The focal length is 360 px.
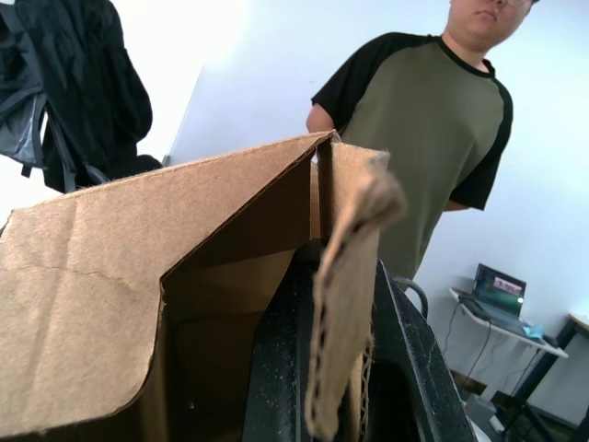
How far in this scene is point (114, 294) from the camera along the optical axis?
61mm

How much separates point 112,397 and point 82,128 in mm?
1067

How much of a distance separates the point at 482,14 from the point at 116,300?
3.260ft

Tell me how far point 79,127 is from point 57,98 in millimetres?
87

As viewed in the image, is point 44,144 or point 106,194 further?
point 44,144

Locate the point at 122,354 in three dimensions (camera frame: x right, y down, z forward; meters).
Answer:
(-0.027, 0.021, 0.057)

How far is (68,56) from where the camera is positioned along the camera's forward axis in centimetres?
88.5

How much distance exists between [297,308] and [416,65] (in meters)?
0.936

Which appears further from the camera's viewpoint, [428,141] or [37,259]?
[428,141]

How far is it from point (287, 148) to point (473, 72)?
977 mm

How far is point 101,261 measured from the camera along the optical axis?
6.4 cm

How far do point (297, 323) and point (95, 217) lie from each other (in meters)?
0.043

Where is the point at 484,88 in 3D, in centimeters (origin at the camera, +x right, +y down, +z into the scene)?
(46.6, -31.9, 87.8)

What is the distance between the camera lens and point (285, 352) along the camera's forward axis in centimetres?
6.2

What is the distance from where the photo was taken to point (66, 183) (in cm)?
92.0

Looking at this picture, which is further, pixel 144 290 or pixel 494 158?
pixel 494 158

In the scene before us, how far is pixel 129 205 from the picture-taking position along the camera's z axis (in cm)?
6.9

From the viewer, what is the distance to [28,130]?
2.797 feet

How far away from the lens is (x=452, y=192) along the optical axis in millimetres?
954

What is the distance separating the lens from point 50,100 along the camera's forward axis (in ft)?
2.783

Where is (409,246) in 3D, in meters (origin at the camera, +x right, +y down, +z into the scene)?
(0.292, 0.069, 0.919)
